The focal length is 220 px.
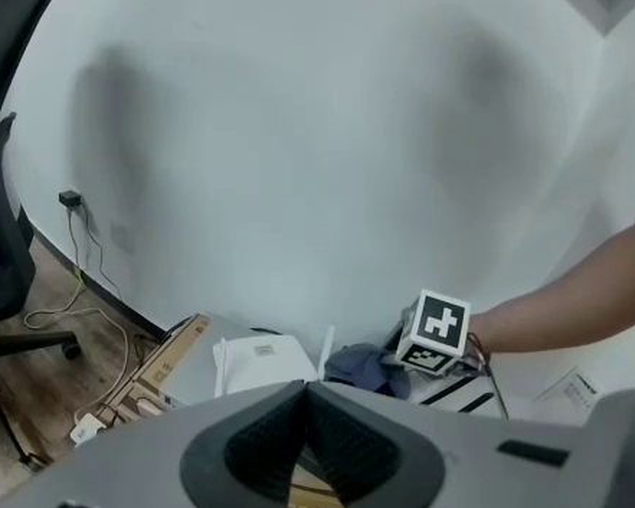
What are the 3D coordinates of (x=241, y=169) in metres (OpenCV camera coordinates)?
(-0.142, -0.163, 0.386)

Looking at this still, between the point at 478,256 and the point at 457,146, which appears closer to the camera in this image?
the point at 457,146

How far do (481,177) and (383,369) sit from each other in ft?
1.240

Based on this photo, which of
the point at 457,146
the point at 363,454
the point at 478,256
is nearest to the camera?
the point at 363,454

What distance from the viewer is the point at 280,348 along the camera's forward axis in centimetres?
40.0

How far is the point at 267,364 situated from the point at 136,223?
1.613 ft

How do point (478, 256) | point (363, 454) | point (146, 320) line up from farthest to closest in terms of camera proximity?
point (146, 320) → point (478, 256) → point (363, 454)

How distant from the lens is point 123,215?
1.513 ft

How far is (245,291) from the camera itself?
1.587ft

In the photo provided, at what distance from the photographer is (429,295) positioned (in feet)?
0.813

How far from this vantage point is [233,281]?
0.479m

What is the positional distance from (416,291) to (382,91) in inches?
14.37

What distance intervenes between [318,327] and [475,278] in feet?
1.163

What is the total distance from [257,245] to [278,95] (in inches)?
11.15

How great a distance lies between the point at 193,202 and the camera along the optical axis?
423 millimetres

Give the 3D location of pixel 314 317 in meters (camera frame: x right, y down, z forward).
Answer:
(-0.006, 0.144, 0.479)

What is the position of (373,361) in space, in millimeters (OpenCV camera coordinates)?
(105, 197, 364)

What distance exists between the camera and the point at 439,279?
0.400 meters

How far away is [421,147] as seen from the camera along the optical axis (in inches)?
12.69

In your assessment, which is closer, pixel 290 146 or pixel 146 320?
pixel 290 146

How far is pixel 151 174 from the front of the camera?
412 millimetres

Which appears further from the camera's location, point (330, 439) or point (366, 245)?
point (366, 245)

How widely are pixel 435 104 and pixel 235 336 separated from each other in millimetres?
568
